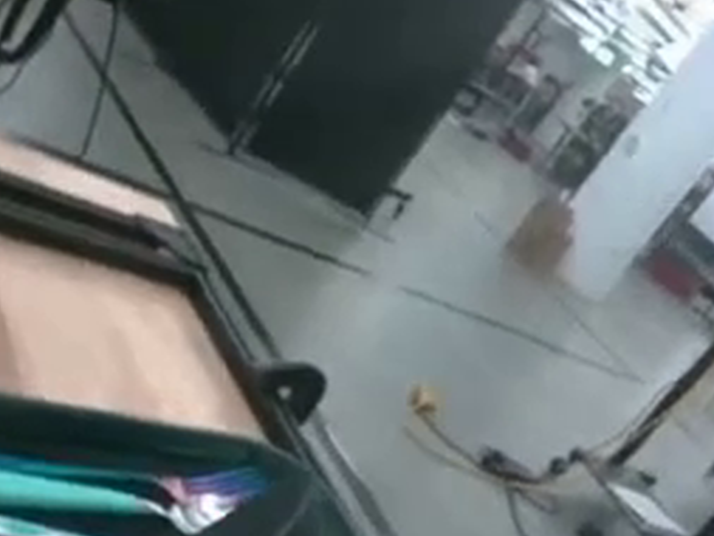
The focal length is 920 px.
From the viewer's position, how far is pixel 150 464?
1.932ft

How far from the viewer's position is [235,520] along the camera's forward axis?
0.091m

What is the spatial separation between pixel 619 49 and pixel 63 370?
4.788 m

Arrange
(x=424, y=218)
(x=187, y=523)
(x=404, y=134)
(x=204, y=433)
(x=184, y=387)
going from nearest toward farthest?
1. (x=187, y=523)
2. (x=204, y=433)
3. (x=184, y=387)
4. (x=404, y=134)
5. (x=424, y=218)

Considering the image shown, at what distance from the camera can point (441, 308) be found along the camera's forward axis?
4519mm

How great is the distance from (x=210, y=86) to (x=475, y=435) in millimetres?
2304

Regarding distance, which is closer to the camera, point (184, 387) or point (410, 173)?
point (184, 387)

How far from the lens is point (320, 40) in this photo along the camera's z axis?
438.8 cm

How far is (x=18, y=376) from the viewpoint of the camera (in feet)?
1.983

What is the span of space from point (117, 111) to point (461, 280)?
1939 mm

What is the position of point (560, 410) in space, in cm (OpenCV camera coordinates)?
(96.4, 67.3, 423.8)

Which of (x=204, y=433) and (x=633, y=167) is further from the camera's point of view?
(x=633, y=167)

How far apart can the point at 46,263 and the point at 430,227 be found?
4.555 metres

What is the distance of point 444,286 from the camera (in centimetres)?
484.5

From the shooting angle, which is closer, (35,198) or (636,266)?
(35,198)

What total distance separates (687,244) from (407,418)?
216.8 cm

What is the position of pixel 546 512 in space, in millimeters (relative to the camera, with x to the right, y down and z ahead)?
(697, 897, 3266)

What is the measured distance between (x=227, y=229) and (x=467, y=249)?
1783 mm

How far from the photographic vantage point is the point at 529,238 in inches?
198.60

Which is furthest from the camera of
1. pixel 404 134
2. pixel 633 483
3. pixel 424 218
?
pixel 424 218

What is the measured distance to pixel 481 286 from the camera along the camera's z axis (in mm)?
4918

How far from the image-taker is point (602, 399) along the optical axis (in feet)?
15.349

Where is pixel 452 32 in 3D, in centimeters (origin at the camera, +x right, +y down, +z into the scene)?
(46.9, -111.5, 446.6)
